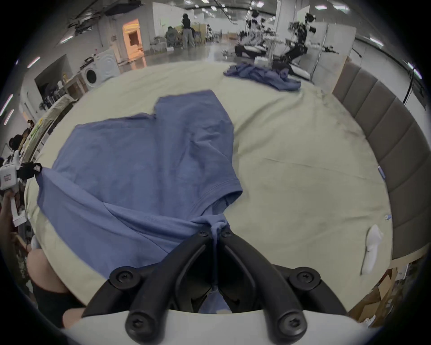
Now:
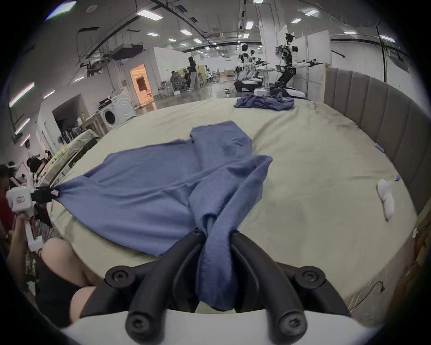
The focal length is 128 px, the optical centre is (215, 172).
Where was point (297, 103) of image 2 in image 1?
[303, 85]
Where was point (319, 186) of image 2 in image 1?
[306, 229]
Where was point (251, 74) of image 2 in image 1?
[255, 42]
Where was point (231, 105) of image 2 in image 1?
[222, 71]
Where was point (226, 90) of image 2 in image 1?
[225, 52]
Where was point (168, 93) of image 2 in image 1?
[160, 49]
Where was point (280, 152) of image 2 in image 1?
[273, 163]
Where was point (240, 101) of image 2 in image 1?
[232, 68]
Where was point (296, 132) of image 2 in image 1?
[298, 129]
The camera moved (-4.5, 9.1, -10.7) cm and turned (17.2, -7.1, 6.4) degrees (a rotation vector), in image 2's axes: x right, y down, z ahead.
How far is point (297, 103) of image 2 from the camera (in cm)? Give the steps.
Same point in image 1: (303, 85)
Lens distortion: too large to triangulate
Depth ≈ 68.9 cm
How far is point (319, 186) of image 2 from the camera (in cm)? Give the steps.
Same point in image 1: (306, 229)
Lens distortion: too large to triangulate
Depth ≈ 22.1 cm
